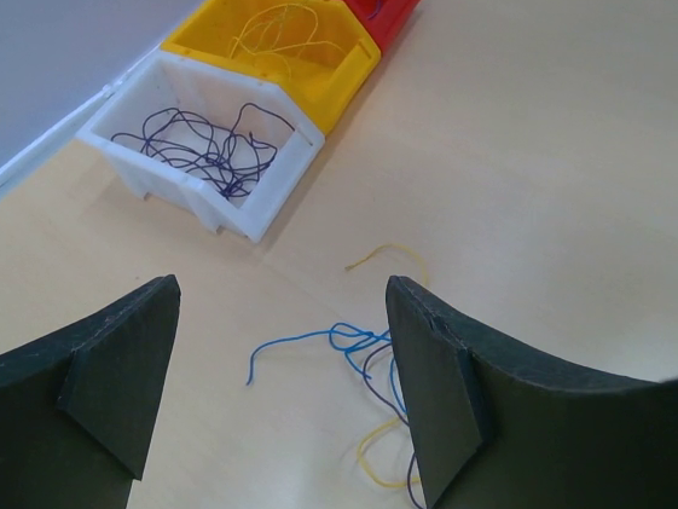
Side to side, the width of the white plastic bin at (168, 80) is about 13.2 cm.
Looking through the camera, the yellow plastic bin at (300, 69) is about 52.0 cm away.
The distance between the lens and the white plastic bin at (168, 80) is 46.6 cm.
